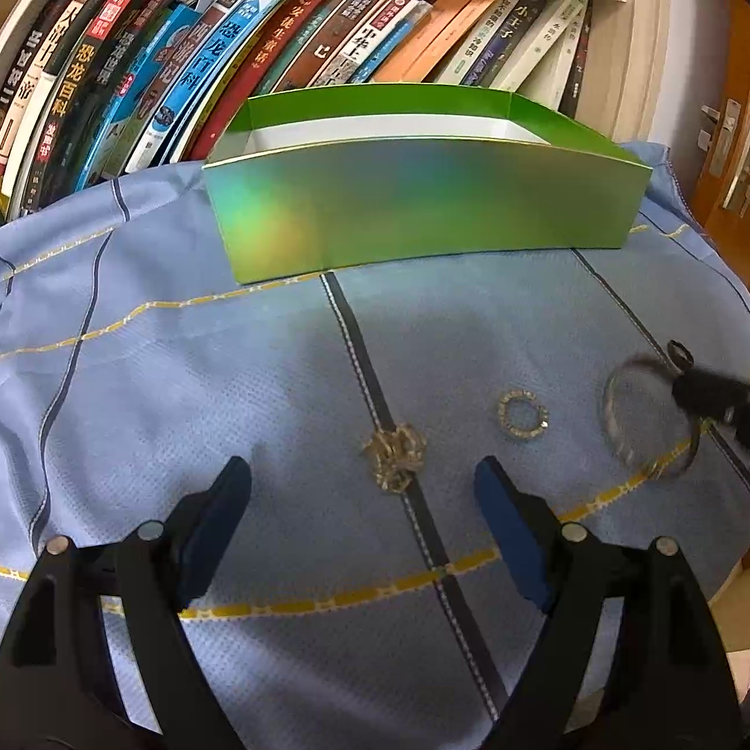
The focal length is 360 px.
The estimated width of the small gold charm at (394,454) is 2 cm.
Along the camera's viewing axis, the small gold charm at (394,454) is 12 cm out.
